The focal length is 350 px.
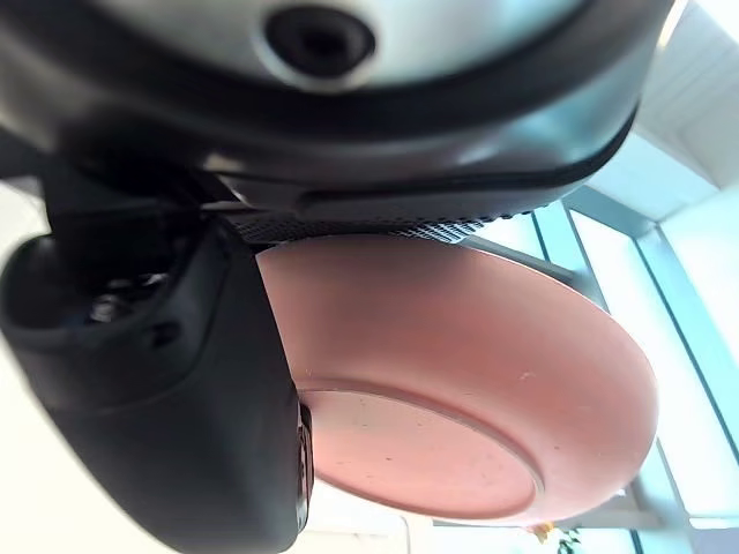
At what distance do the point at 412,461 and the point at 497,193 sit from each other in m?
0.133

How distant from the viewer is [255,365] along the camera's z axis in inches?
2.56

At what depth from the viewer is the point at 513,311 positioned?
0.310ft

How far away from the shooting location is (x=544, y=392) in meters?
0.095

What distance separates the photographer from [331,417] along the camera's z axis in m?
0.134

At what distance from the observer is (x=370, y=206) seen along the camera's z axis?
0.062 meters

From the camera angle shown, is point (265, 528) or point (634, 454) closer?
point (265, 528)

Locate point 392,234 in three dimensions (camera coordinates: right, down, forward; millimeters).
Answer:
(6, -15, 94)

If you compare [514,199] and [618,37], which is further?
[514,199]

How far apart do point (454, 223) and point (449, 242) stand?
0.019 meters

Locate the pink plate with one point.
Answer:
(461, 381)

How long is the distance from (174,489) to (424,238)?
0.254 ft

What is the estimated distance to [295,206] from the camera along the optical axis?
0.060 m

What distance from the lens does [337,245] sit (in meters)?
0.096

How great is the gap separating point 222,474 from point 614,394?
0.103 meters

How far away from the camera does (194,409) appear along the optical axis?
0.054 m

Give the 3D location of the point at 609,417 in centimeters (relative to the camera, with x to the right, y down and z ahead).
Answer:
(6.9, 3.6, 10.0)

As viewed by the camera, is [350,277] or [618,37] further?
[350,277]
